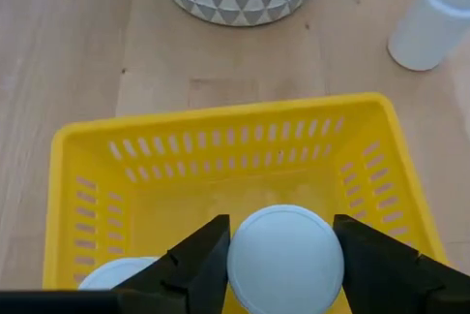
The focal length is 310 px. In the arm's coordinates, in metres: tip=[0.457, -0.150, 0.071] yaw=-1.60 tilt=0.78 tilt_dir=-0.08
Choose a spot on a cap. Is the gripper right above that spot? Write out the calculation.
Cap: pixel (258, 273)
Spot straight below the gripper: (282, 226)
Gap right in the image ≈ -0.008 m
Gap up in the image ≈ -0.017 m
Image right, in the arm's axes = (cos(yaw), sin(yaw)) = (cos(-1.60), sin(-1.60)) = (-0.029, -1.000)
Image up, in the arm's axes = (-sin(yaw), cos(yaw)) = (1.000, -0.029)
Move = gap right × image right + gap up × image up = -0.008 × (-0.029, -1.000) + (-0.017) × (1.000, -0.029) = (-0.017, 0.008) m
Target = tip + move = (0.457, -0.150) + (-0.017, 0.008) = (0.440, -0.142) m
Length of the move = √((-0.017)² + 0.008²) = 0.019 m
Lined up (within 0.02 m)? 0.019 < 0.02, so yes
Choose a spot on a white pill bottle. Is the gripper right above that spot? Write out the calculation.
White pill bottle: pixel (285, 264)
Spot straight below the gripper: (282, 226)
Gap right in the image ≈ -0.001 m
Gap up in the image ≈ -0.014 m
Image right, in the arm's axes = (cos(yaw), sin(yaw)) = (cos(-1.60), sin(-1.60)) = (-0.029, -1.000)
Image up, in the arm's axes = (-sin(yaw), cos(yaw)) = (1.000, -0.029)
Move = gap right × image right + gap up × image up = -0.001 × (-0.029, -1.000) + (-0.014) × (1.000, -0.029) = (-0.014, 0.001) m
Target = tip + move = (0.457, -0.150) + (-0.014, 0.001) = (0.443, -0.149) m
Length of the move = √((-0.014)² + 0.001²) = 0.014 m
Lined up (within 0.02 m)? 0.014 < 0.02, so yes
